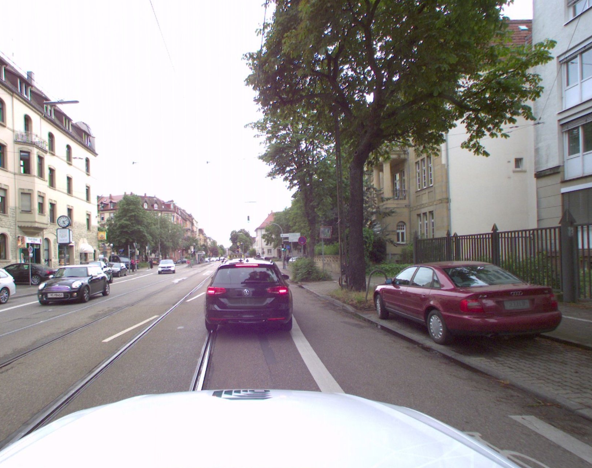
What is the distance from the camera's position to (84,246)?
122 feet

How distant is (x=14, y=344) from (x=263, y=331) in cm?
468

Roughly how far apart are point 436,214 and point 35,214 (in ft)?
103

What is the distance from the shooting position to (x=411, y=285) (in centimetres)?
778

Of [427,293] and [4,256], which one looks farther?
[4,256]

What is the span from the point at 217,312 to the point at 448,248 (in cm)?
1159

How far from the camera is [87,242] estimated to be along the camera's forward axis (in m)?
39.2

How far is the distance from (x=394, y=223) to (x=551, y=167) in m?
12.8

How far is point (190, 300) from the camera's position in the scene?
39.5 feet

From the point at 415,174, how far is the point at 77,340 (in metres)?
28.0

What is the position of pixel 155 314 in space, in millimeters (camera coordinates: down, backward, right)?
(2176, -8999, -3860)

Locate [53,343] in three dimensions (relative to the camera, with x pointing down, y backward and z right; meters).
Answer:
(2.00, -5.76, -4.50)

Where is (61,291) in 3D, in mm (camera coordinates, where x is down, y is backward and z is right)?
(2098, -11637, -8662)

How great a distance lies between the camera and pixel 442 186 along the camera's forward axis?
26284mm

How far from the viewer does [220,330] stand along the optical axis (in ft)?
20.2

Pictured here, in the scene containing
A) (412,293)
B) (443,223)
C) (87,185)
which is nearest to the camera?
(412,293)

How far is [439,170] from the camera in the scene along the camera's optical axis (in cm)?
2671

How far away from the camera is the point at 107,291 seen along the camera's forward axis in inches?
567

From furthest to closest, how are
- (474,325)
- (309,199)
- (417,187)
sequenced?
(417,187) > (309,199) > (474,325)

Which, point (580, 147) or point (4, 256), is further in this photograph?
point (4, 256)

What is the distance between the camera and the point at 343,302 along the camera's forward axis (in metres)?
11.6

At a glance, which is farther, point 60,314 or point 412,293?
point 60,314

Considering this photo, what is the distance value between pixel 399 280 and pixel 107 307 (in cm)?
885
